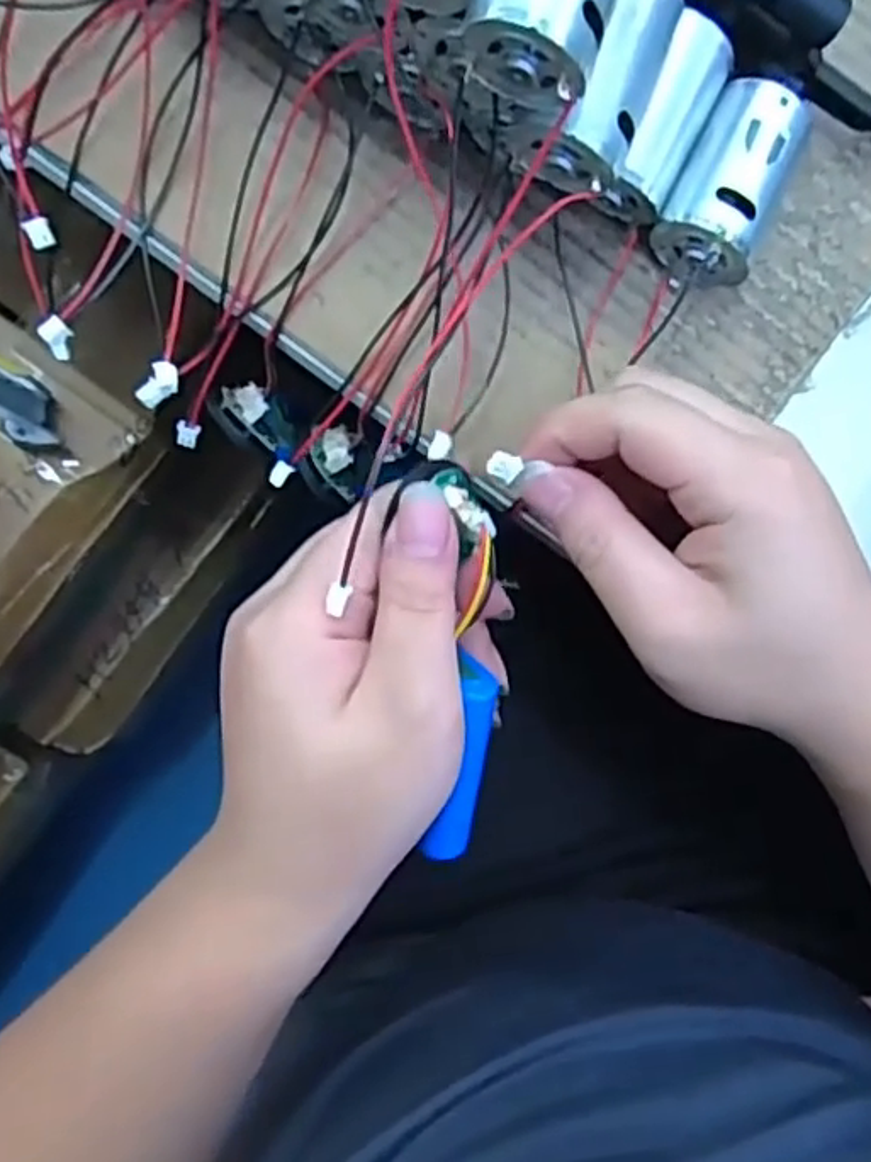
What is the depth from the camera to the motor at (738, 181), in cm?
31.6
